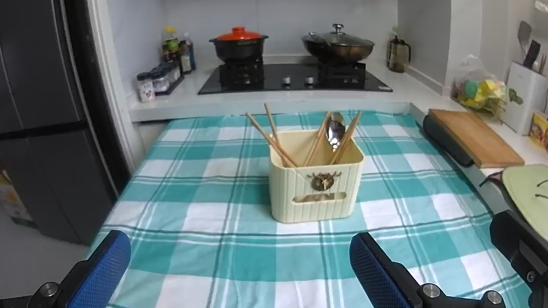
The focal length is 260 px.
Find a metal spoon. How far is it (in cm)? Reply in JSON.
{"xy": [336, 129], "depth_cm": 47.6}
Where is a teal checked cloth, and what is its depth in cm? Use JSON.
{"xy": [230, 302], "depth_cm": 33.8}
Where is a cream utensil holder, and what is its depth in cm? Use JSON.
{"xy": [319, 191], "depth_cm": 41.8}
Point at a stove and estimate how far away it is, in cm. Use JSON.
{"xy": [246, 76], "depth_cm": 102.9}
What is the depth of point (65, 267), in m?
1.184
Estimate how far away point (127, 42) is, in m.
0.848
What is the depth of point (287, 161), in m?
0.475
